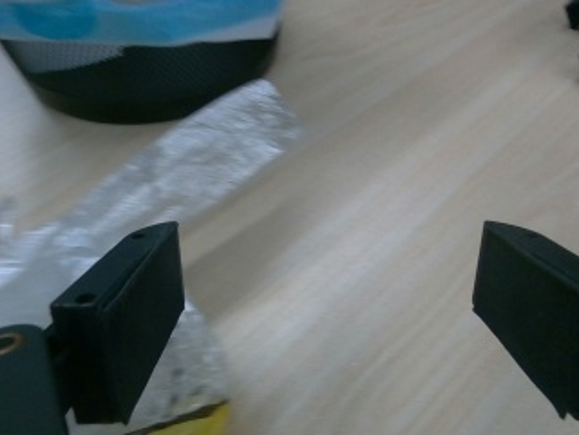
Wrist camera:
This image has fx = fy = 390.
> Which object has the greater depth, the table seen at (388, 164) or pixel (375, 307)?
The table seen at (388, 164)
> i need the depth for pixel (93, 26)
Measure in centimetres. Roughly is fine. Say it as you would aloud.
Seventeen centimetres
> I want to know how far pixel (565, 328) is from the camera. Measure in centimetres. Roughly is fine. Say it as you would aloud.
Seven centimetres
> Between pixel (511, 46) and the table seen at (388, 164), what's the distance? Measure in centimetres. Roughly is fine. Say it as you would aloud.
Eighteen centimetres
